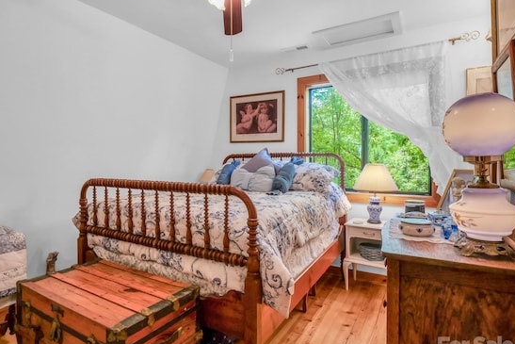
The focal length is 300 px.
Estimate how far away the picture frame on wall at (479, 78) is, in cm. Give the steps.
Opposite edges: (479, 66), (479, 93)
Physical size ≈ 24.9 cm
Size in the image = 93 - 66 = 27 px
Depth = focal length × physical size / size in the image = 300 × 24.9 / 27 = 276.7 cm
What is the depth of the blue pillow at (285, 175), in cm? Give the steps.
Opposite edges: (288, 161), (276, 193)
Physical size ≈ 33.3 cm
Size in the image = √((288 - 276)² + (193 - 161)²) = 34 px
Depth = focal length × physical size / size in the image = 300 × 33.3 / 34 = 293.8 cm
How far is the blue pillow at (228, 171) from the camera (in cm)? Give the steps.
Opposite edges: (234, 159), (221, 184)
Physical size ≈ 32.6 cm
Size in the image = √((234 - 221)² + (184 - 159)²) = 28 px
Depth = focal length × physical size / size in the image = 300 × 32.6 / 28 = 349.3 cm
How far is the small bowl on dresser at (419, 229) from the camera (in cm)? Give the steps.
Opposite edges: (400, 228), (434, 229)
Physical size ≈ 15.2 cm
Size in the image = √((434 - 400)² + (229 - 228)²) = 34 px
Depth = focal length × physical size / size in the image = 300 × 15.2 / 34 = 134.1 cm
